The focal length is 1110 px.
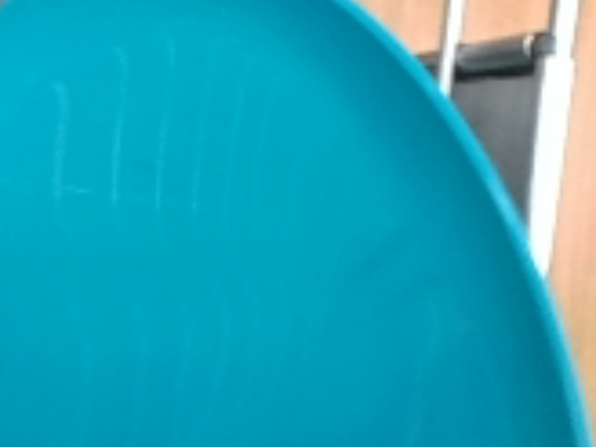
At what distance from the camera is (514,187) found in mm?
212

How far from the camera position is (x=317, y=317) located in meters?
0.157

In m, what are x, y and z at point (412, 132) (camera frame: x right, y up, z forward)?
(0.014, 0.011, 0.141)

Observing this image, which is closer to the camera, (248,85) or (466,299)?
(466,299)

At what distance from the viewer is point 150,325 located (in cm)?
18.4

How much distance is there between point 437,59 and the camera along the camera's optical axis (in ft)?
0.757

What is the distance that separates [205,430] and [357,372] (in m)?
0.035

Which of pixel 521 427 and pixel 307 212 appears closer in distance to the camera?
pixel 521 427

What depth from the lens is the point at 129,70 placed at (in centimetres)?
18.2

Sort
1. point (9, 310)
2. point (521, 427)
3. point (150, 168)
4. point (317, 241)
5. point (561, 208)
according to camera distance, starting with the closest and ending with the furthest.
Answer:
point (521, 427)
point (317, 241)
point (150, 168)
point (9, 310)
point (561, 208)

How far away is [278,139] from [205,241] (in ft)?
0.074

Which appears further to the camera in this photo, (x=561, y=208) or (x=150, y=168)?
(x=561, y=208)

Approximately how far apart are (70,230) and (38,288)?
1.5 centimetres

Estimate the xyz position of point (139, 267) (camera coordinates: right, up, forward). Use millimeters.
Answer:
(-26, -7, 185)

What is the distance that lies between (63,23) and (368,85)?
6.5cm

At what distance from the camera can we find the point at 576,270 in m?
0.348

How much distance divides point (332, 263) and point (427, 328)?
19 mm

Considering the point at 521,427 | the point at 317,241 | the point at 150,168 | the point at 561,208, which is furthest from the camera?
the point at 561,208

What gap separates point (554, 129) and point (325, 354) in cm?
6.9

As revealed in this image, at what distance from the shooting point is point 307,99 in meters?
0.157

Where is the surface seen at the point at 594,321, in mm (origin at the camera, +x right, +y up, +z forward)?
(93, -31, 351)

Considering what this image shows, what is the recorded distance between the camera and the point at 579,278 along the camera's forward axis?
1.142 feet

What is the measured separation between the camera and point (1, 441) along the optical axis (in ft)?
0.693
